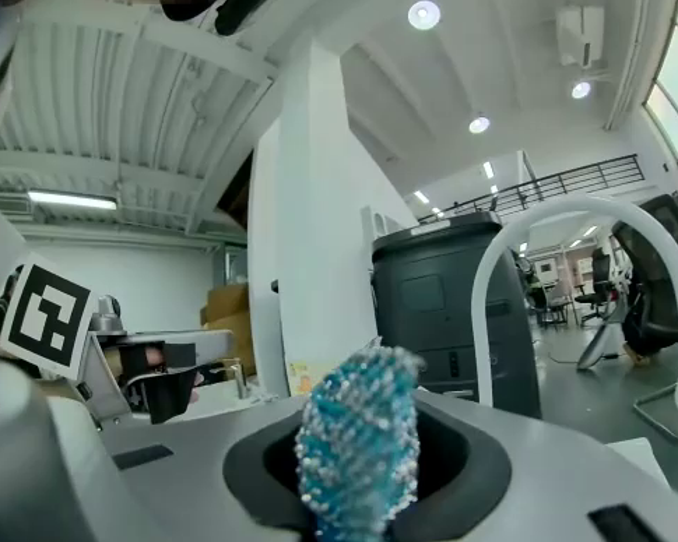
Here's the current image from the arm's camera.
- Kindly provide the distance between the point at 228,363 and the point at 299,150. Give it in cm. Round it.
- 139 centimeters
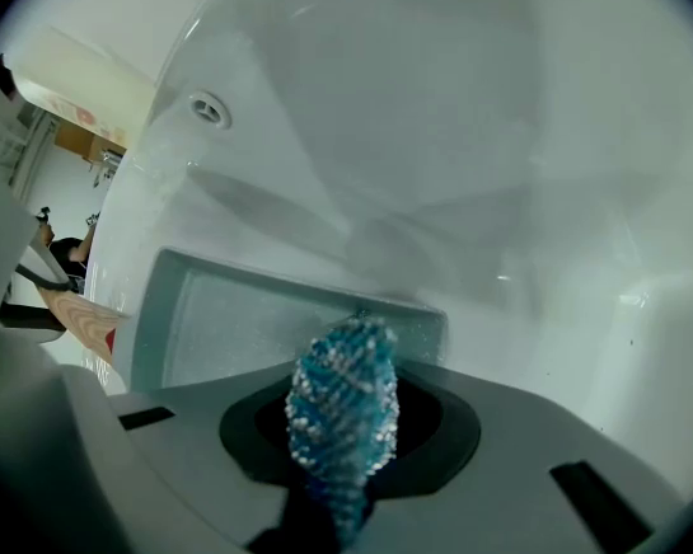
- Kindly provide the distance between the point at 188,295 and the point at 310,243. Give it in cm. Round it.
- 11 centimeters
